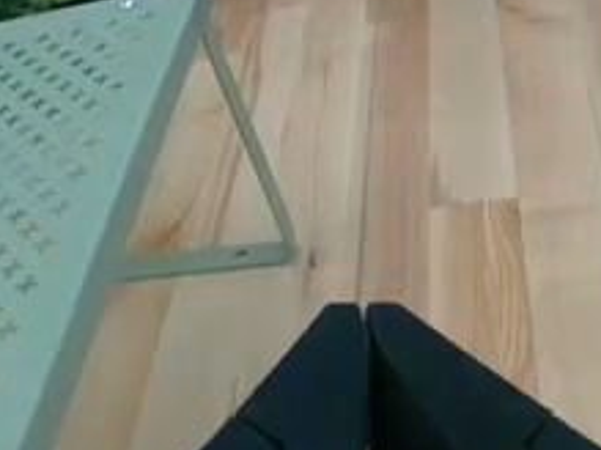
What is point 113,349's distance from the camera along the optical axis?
0.45m

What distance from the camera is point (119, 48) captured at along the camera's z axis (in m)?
0.35

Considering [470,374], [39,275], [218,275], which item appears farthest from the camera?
[218,275]

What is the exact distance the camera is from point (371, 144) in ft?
1.71

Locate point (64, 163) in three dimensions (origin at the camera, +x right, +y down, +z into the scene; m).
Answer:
(-0.079, -0.021, 0.297)

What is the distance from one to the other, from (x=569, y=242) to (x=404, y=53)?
20.7cm

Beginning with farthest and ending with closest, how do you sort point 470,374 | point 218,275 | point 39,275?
point 218,275
point 39,275
point 470,374

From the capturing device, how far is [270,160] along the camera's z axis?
0.54 m

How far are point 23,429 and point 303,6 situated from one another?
50.6 cm

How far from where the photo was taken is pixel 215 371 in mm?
425

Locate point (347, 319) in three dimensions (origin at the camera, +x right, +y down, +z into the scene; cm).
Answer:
(0.5, 1.1, 10.1)

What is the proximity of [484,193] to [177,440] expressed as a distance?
19.9 centimetres

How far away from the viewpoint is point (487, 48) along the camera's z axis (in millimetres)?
561

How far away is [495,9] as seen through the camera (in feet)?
1.94

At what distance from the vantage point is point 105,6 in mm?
380

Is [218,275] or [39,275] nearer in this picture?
[39,275]

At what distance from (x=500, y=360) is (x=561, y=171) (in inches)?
4.88

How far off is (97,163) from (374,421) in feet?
0.72

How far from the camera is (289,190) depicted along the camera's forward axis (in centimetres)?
50.9

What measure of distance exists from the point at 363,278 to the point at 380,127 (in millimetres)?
122

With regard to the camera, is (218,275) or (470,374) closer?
(470,374)

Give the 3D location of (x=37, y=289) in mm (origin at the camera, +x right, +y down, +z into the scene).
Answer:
(-75, 18, 251)
